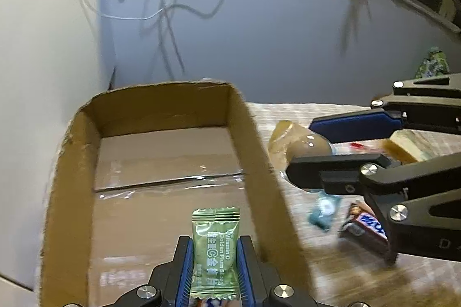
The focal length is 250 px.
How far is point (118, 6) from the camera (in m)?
0.497
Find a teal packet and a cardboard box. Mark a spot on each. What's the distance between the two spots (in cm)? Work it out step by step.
Teal packet: at (214, 225), depth: about 12.7 cm
Cardboard box: at (136, 110), depth: about 26.9 cm
Offset across the image: about 13.4 cm
Depth offset = 26.9 - 12.7 = 14.2 cm
Total distance = sqrt(offset across the image^2 + depth offset^2) = sqrt(13.4^2 + 14.2^2) = 19.5 cm
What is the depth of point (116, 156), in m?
0.264
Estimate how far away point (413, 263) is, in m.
0.206
